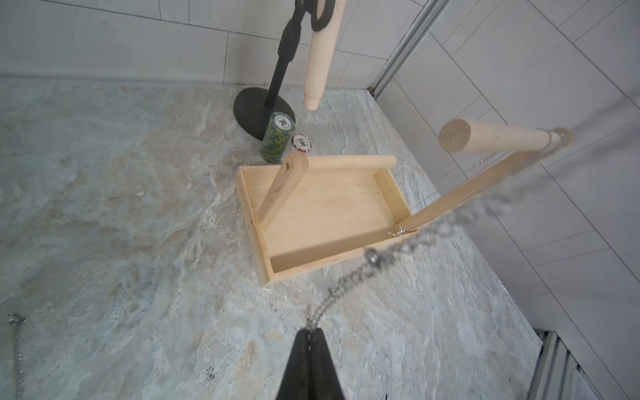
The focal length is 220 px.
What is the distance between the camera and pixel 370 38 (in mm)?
502

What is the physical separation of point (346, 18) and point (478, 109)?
1.167ft

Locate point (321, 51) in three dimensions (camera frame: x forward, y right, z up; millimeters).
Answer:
(288, 15, 191)

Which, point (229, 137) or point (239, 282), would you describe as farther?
point (229, 137)

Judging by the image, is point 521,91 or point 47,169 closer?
point 47,169

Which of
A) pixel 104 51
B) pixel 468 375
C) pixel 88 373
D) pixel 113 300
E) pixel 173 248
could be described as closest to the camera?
pixel 88 373

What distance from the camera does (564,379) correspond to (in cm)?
45.5

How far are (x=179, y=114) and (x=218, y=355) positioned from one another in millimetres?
308

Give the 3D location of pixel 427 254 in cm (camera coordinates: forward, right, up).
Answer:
(44.4, 23.3, -8.2)

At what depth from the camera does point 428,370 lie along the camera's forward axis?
13.09 inches

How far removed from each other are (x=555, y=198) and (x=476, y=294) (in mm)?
247

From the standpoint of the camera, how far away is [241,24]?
1.203 ft

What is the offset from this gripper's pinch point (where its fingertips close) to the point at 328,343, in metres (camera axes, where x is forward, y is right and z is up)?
(0.190, 0.023, -0.109)

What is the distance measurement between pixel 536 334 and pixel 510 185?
1.099ft

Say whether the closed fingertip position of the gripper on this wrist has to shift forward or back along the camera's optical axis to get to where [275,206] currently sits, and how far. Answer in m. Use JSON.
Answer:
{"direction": "forward", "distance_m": 0.151}

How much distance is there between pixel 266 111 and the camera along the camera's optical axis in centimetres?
39.6

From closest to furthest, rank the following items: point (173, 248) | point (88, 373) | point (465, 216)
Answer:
point (88, 373) < point (173, 248) < point (465, 216)

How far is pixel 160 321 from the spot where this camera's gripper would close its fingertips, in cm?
20.5

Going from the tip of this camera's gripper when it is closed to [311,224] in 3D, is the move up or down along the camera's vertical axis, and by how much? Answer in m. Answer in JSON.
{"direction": "up", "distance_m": 0.029}

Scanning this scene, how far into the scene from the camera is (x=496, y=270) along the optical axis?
22.21 inches

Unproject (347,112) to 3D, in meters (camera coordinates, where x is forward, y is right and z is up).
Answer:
(0.530, 0.088, 0.216)

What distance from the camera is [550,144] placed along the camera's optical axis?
0.206 meters

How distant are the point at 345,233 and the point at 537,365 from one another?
0.488m

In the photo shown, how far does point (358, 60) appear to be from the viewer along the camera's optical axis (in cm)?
53.7

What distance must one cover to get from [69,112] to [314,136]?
34.4 centimetres

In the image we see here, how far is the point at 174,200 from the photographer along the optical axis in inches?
10.94
